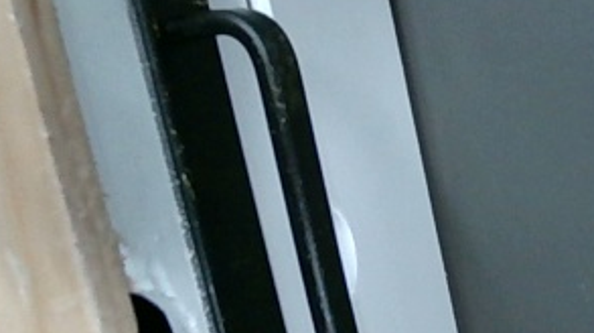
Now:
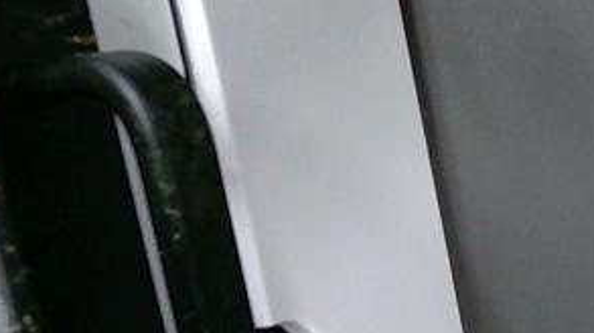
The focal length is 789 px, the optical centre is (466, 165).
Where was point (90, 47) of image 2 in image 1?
[205, 7]
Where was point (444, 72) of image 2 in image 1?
[419, 34]
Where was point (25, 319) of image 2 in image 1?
[182, 177]
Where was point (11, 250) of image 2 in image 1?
[174, 133]
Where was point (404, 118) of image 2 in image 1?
[391, 69]
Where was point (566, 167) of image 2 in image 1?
[514, 105]
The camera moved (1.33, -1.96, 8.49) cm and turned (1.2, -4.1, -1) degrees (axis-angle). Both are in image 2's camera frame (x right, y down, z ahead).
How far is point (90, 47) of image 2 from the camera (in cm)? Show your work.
Same point in image 1: (205, 7)
Lens distortion: small
Corrected for the turn = (205, 7) rotated by (-1.2, 4.1, 1) degrees = (270, 23)
Parallax in x = 270 - 90 = 180 px
Pixels from centre = 270 - 466 = -196 px
Depth = (focal length * move right - pixels from centre * move ahead) / parallax = (789 * 1.33 - (-196) * 8.49) / 180 = (1049.37 - (-1664.04)) / 180 = 2713.41 / 180 = 15.1 cm
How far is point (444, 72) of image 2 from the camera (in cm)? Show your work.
Same point in image 1: (419, 34)
Lens distortion: small
Corrected for the turn = (419, 34) rotated by (-1.2, 4.1, 1) degrees = (478, 51)
Parallax in x = 478 - 444 = 34 px
Pixels from centre = 478 - 466 = 12 px
Depth = (focal length * move right - pixels from centre * move ahead) / parallax = (789 * 1.33 - 12 * 8.49) / 34 = (1049.37 - 101.88) / 34 = 947.49 / 34 = 27.9 cm
